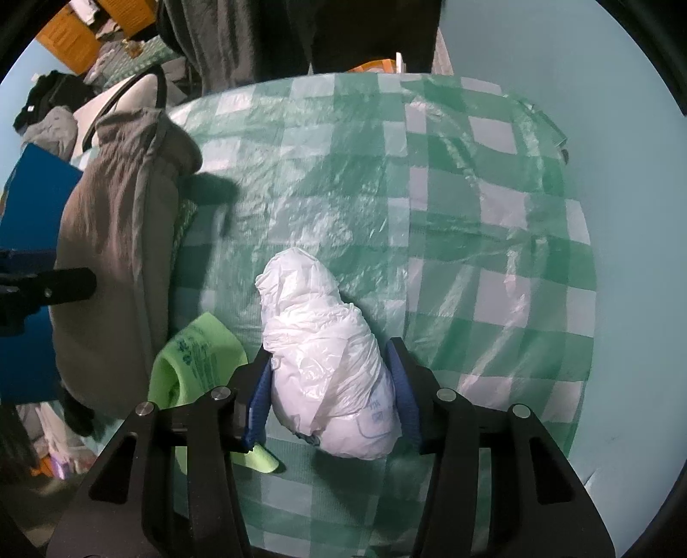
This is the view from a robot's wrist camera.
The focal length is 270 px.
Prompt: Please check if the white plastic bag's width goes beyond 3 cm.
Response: Yes.

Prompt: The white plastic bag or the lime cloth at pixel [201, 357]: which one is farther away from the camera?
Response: The lime cloth.

